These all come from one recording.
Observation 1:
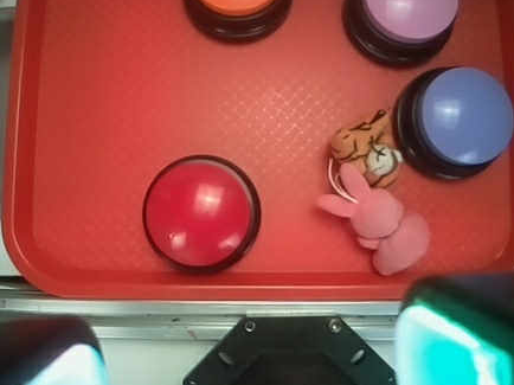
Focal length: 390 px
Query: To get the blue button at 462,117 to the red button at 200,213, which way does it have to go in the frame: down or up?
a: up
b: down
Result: b
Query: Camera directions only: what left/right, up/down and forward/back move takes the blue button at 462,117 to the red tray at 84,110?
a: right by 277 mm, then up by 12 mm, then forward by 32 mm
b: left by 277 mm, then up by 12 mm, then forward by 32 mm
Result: b
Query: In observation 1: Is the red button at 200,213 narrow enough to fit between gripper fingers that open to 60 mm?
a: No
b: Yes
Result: a
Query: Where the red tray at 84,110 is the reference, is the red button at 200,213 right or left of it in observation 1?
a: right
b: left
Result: a
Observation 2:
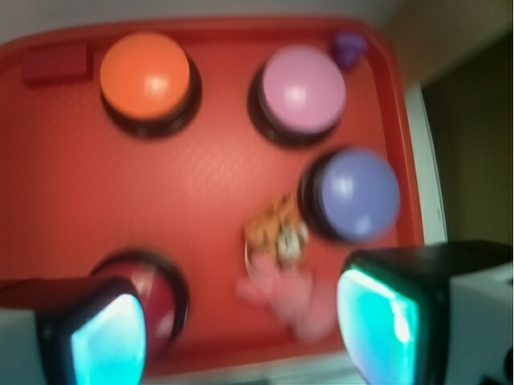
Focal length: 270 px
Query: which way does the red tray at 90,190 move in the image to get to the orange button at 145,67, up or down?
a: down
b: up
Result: b
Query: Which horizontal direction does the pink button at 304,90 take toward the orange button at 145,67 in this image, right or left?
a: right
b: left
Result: b
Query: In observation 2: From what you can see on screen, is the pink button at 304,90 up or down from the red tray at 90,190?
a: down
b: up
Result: b
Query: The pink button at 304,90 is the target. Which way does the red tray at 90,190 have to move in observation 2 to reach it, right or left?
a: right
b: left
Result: a
